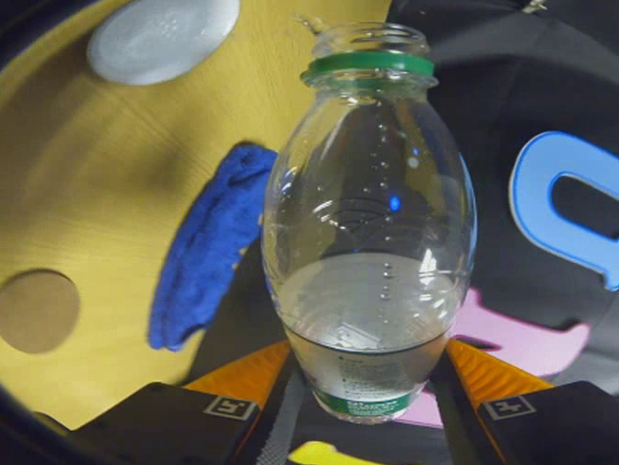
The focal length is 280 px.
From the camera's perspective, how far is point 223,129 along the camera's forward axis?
1.193 ft

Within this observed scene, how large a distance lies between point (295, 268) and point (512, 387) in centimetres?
9.4

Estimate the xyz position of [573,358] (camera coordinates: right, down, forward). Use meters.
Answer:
(0.433, 0.244, 0.250)

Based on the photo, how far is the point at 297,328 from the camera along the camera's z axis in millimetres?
90

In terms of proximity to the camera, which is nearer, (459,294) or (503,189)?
(459,294)

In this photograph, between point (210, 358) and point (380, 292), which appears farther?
point (210, 358)

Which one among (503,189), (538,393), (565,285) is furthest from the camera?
(503,189)

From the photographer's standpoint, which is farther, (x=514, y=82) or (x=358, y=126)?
(x=514, y=82)

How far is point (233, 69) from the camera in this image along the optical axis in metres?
0.32

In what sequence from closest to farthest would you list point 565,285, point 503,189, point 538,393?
point 538,393 < point 565,285 < point 503,189

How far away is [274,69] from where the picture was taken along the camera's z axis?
0.41 metres

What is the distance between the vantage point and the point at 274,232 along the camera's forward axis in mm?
85

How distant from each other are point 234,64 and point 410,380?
0.45 metres

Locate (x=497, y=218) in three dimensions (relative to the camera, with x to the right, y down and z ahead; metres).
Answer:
(0.311, -0.032, 0.390)

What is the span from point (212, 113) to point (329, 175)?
335mm

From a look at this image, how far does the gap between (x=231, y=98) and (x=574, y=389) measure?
0.47 m

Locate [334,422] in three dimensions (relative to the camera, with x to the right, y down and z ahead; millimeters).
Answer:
(21, 369, 372)

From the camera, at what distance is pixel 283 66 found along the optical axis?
1.401 ft

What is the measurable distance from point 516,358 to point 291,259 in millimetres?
440

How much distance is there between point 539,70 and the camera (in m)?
0.29

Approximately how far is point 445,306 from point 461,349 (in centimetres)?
5.4

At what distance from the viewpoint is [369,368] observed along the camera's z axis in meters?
0.08

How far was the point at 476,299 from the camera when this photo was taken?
14.10 inches
